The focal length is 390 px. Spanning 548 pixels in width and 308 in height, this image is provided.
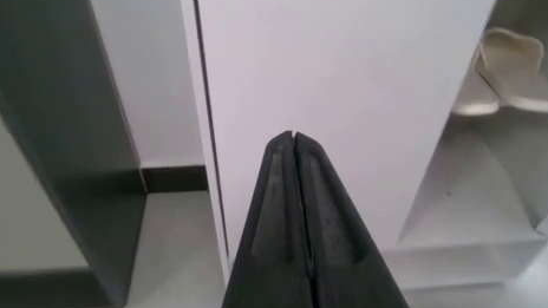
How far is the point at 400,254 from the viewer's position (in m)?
0.677

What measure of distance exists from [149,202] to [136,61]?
0.304m

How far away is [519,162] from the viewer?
0.645 meters

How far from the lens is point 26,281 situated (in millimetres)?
598

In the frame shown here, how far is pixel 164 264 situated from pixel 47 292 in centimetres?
18.9

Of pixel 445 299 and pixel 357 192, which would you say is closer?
pixel 357 192

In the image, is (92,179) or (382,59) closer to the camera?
(382,59)

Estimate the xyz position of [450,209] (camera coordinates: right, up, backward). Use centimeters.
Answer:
(27.8, -8.8, -62.4)

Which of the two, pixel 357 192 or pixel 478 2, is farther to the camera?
pixel 357 192

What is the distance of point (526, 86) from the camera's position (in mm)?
479

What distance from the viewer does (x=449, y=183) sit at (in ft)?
2.167

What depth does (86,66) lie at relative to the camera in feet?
1.762

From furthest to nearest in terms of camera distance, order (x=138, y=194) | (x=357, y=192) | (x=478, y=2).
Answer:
(x=138, y=194)
(x=357, y=192)
(x=478, y=2)

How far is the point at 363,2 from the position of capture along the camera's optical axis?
0.306 m

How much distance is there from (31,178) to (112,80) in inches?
11.23

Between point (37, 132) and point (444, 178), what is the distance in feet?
1.978

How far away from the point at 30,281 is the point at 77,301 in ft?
0.255

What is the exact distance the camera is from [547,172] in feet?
1.892

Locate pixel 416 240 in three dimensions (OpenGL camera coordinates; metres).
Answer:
(0.210, -0.129, -0.585)

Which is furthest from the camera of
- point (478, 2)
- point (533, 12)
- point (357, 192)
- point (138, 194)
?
point (138, 194)

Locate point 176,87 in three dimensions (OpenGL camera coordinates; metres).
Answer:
(-0.169, 0.113, -0.666)

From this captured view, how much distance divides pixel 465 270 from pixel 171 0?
2.117ft

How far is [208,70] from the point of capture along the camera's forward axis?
1.075 feet
